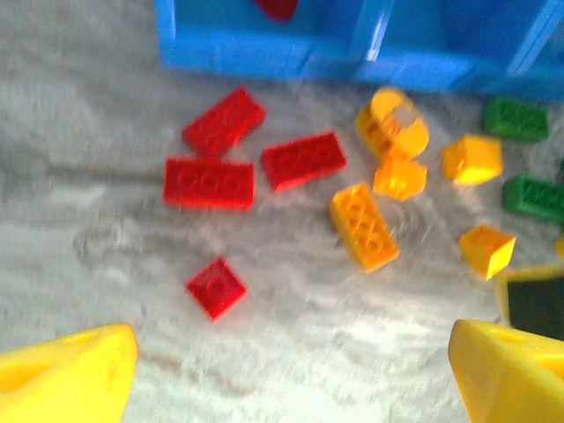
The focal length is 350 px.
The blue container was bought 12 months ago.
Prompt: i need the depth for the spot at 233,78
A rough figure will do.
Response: It's roughly 0.30 metres from the lens.

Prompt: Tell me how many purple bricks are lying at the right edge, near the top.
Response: None; those bricks are green.

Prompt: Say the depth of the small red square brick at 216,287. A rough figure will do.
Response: It's roughly 0.24 metres from the lens.

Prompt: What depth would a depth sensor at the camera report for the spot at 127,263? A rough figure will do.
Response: I'd say 0.25 metres.

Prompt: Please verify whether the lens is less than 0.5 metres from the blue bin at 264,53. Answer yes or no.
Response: yes

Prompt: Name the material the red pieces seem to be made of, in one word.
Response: Plastic

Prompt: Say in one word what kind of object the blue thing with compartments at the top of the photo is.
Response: Bin

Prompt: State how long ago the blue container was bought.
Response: The blue container was bought 12 months ago.

